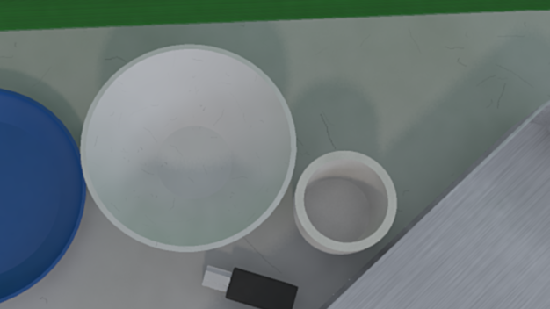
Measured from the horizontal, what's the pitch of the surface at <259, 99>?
Roughly 54°.
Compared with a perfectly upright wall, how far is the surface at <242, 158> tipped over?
Roughly 42°.
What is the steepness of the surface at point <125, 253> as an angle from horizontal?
Roughly 0°.
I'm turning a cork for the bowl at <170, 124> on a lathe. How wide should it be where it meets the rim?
Roughly 0.112m.
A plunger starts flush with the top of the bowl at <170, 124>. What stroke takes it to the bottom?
Roughly 0.041m.
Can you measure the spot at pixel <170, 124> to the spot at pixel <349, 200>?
Roughly 0.118m.
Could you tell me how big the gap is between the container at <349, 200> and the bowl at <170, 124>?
Roughly 0.005m.
